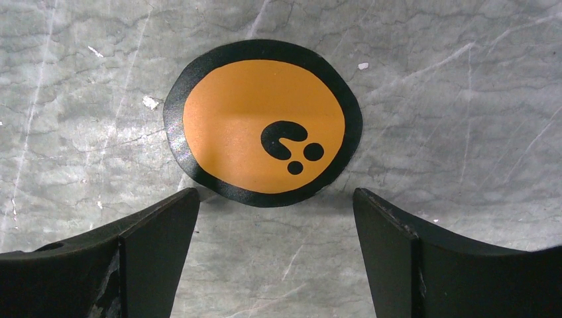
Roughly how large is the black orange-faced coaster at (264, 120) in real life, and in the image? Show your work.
Real span ~ 8.9 cm
Edge pixels: (179, 77), (346, 165)
Span in pixels = sqrt((346 - 179)**2 + (165 - 77)**2) = 189 px
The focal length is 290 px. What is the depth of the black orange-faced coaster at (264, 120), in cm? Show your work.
Depth = focal length * real span / span in pixels = 290 * 8.9 / 189 = 13.7 cm
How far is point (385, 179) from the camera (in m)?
0.149
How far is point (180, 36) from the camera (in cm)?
12.1
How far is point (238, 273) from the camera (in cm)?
17.7
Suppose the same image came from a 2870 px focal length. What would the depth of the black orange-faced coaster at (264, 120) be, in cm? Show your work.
Depth = focal length * real span / span in pixels = 2870 * 8.9 / 189 = 135.1 cm
